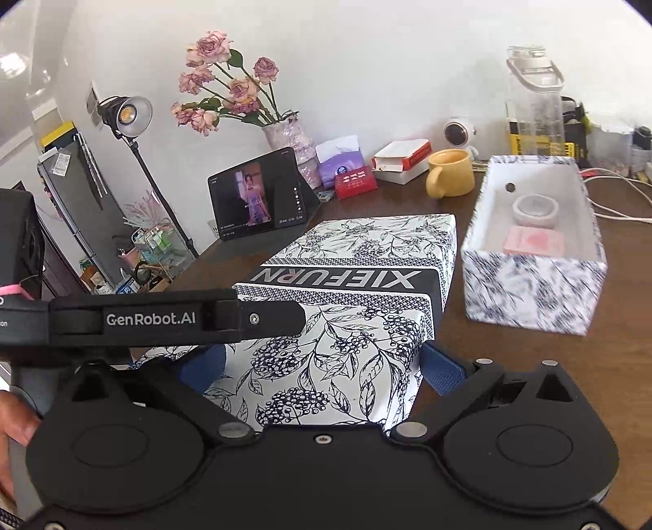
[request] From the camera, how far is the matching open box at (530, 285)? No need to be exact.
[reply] About 24 cm.
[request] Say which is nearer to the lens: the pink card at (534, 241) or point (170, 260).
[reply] The pink card at (534, 241).
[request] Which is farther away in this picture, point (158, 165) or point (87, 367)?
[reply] Point (158, 165).
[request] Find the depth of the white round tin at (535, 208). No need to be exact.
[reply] About 38 cm.
